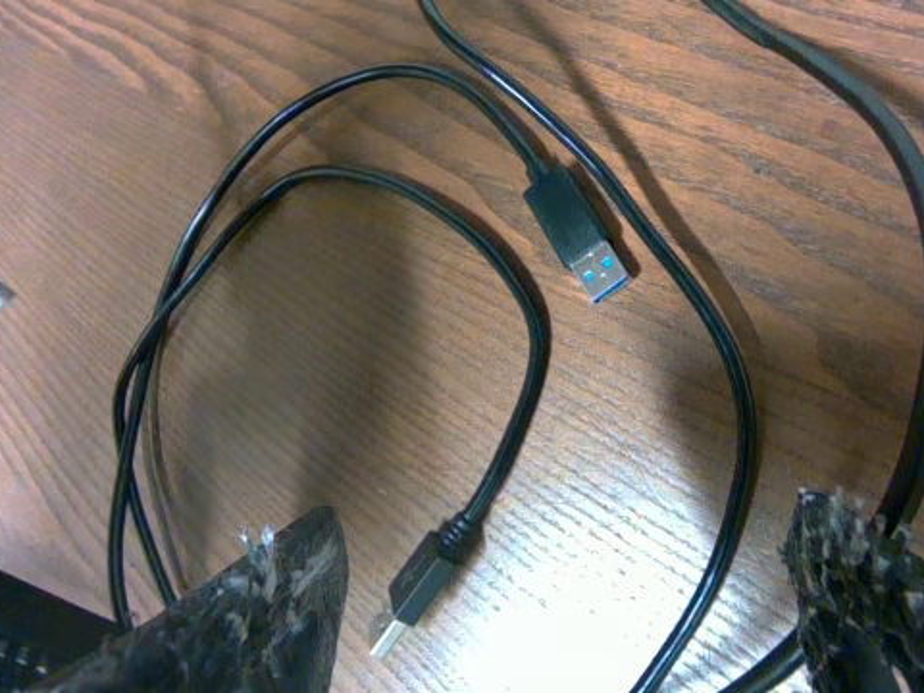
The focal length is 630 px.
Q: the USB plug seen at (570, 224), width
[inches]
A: 0.6 in
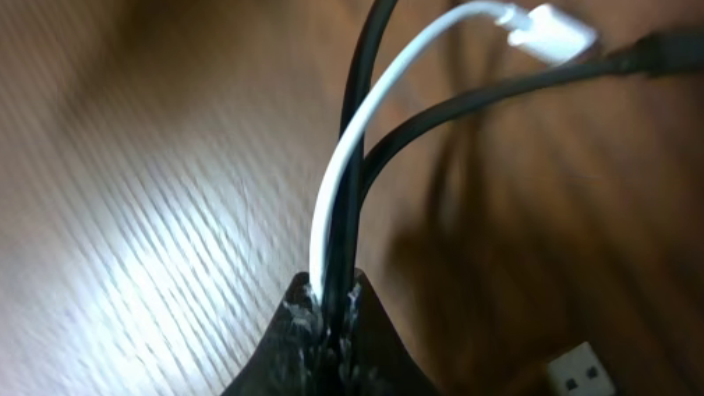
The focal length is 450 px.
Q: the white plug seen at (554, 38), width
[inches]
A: 0.6 in
